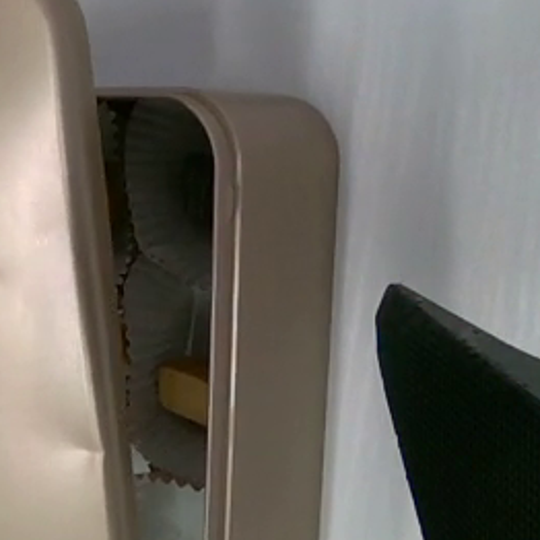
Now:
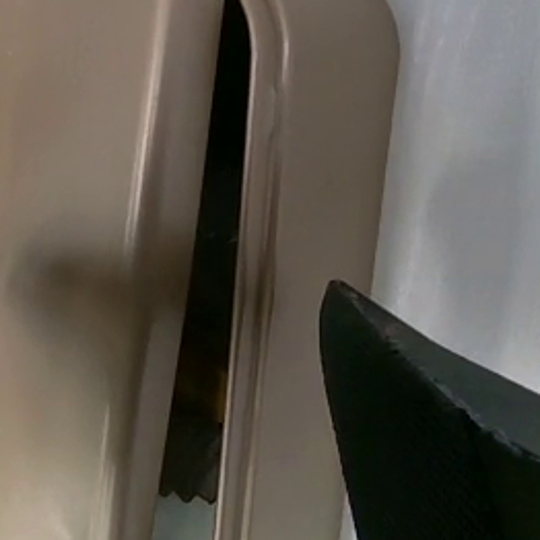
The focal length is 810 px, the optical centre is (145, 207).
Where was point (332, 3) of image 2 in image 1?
[278, 128]
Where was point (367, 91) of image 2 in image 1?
[312, 188]
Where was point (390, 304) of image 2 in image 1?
[346, 347]
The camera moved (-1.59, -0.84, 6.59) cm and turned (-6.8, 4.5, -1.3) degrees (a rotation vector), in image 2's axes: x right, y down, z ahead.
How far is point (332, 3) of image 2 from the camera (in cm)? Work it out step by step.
Match in image 1: (278, 128)
Lens distortion: small
Without the rotation = (278, 128) rotated by (6.8, -4.5, 1.3) degrees = (218, 33)
Parallax in x = 218 - 332 = -114 px
Pixels from centre = 218 - 145 = 73 px
Depth = (focal length * move right - pixels from centre * move ahead) / parallax = (810 * (-1.59) - 73 * 6.59) / (-114) = (-1287.9 - 481.07) / (-114) = -1768.97 / (-114) = 15.5 cm
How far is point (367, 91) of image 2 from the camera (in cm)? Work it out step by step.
Match in image 1: (312, 188)
Lens distortion: small
Without the rotation = (312, 188) rotated by (6.8, -4.5, 1.3) degrees = (249, 95)
Parallax in x = 249 - 367 = -118 px
Pixels from centre = 249 - 145 = 104 px
Depth = (focal length * move right - pixels from centre * move ahead) / parallax = (810 * (-1.59) - 104 * 6.59) / (-118) = (-1287.9 - 685.36) / (-118) = -1973.26 / (-118) = 16.7 cm
